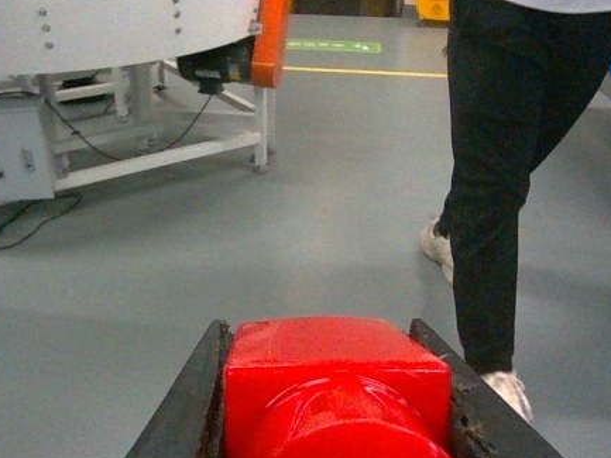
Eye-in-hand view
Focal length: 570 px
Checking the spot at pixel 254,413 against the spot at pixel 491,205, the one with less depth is the spot at pixel 254,413.
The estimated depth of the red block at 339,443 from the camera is 64 mm.
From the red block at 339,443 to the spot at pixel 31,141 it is 1902 mm.
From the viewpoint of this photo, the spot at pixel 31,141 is 1729 mm away.
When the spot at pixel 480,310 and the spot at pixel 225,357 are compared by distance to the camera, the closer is the spot at pixel 225,357.
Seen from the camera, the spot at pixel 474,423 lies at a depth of 76 mm.
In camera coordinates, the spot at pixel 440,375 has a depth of 83 mm.
